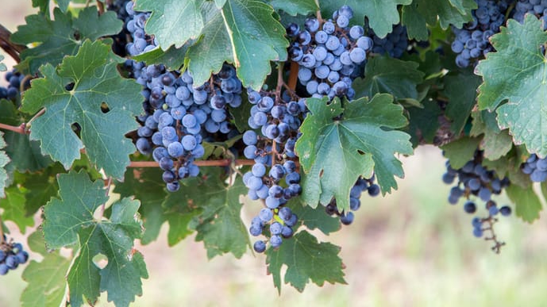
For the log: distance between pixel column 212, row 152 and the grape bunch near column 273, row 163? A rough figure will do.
About 12 centimeters apart.
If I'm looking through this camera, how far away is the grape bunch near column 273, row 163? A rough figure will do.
Somewhere near 110 centimeters.
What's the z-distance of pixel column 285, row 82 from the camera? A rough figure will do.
It's about 114 centimeters away.
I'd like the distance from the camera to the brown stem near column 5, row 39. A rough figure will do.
Approximately 122 centimeters.
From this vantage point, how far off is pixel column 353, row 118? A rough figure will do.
Somewhere near 110 centimeters.
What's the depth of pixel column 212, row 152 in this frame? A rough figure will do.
Roughly 119 centimeters.
